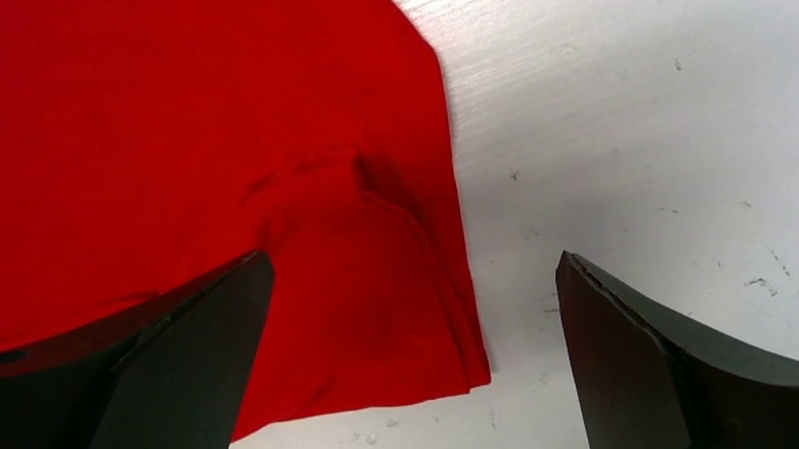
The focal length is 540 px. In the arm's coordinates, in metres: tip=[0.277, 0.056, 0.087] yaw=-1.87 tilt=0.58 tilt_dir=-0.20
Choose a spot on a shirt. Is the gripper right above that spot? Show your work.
Shirt: pixel (366, 309)
Going straight down, the gripper lands at: (433, 190)
Error right in the image ≈ -0.029 m
Error up in the image ≈ -0.057 m
Image right, in the arm's axes = (cos(yaw), sin(yaw)) = (cos(-1.87), sin(-1.87)) = (-0.295, -0.956)
Image up, in the arm's axes = (-sin(yaw), cos(yaw)) = (0.956, -0.295)
Move = error right × image right + error up × image up = -0.029 × (-0.295, -0.956) + (-0.057) × (0.956, -0.295) = (-0.046, 0.045) m
Target = tip + move = (0.277, 0.056) + (-0.046, 0.045) = (0.231, 0.101) m
Length of the move = √((-0.046)² + 0.045²) = 0.064 m
Lined up (within 0.02 m)? 0.064 ≥ 0.02, so no
